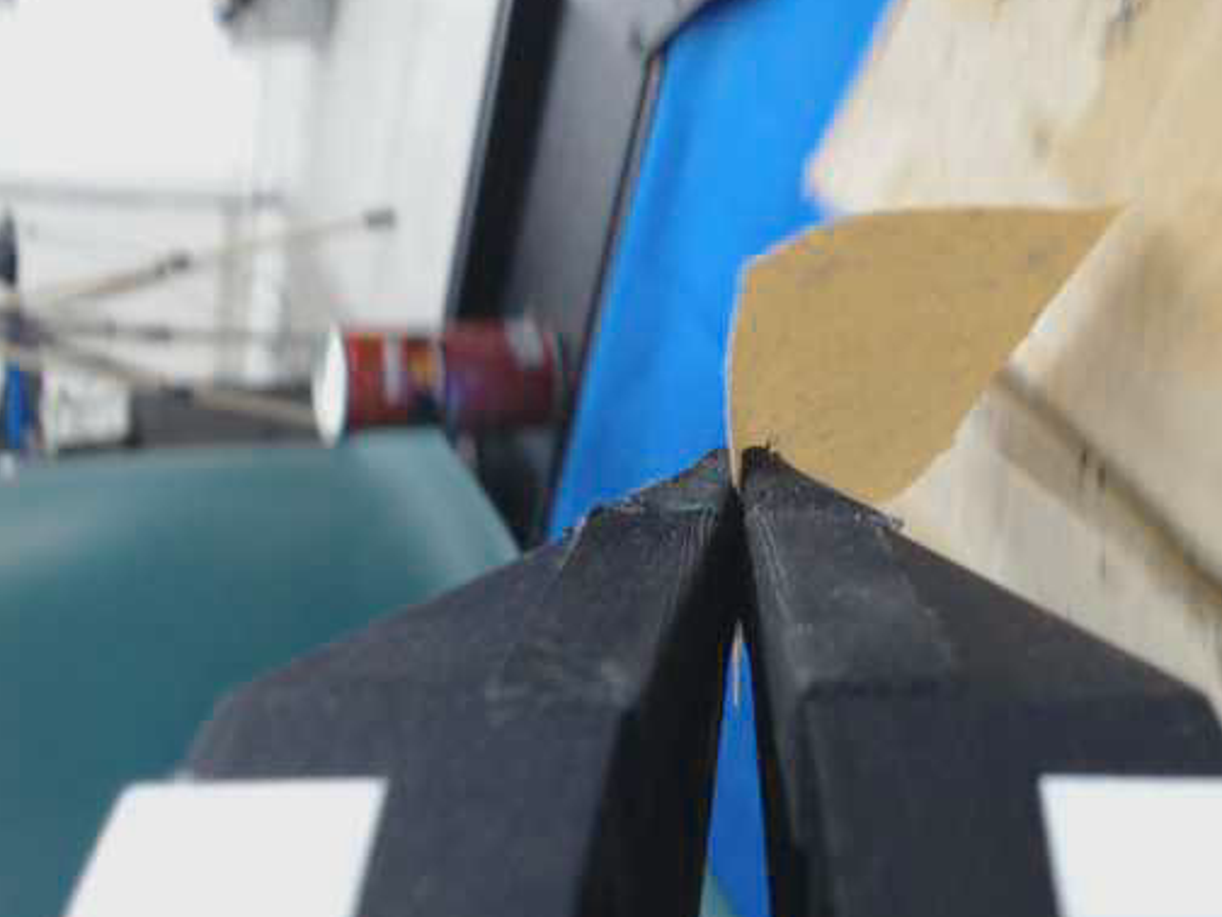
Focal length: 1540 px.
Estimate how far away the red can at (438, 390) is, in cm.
66.7
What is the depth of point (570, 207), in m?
0.62
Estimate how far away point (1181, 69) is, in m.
0.19
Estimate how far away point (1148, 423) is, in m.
0.20
